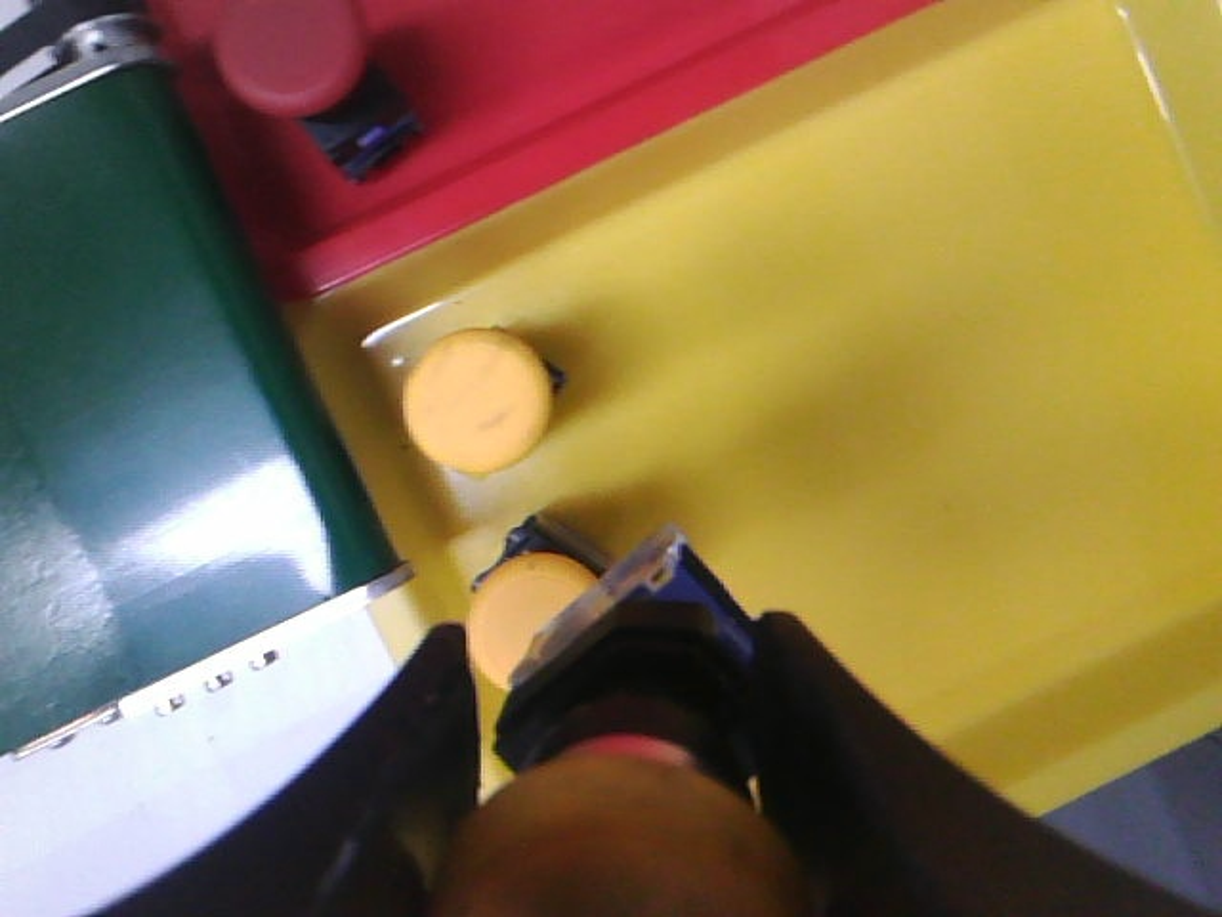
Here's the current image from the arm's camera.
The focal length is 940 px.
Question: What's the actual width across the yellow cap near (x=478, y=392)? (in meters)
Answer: around 0.038 meters

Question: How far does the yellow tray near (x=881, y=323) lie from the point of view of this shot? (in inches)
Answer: around 12.8 inches

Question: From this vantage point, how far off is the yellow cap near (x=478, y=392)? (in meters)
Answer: around 0.244 meters

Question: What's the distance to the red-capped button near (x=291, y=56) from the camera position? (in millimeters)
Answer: around 238 millimeters

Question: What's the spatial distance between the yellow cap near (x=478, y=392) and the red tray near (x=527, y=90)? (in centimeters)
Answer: around 12.4 centimeters

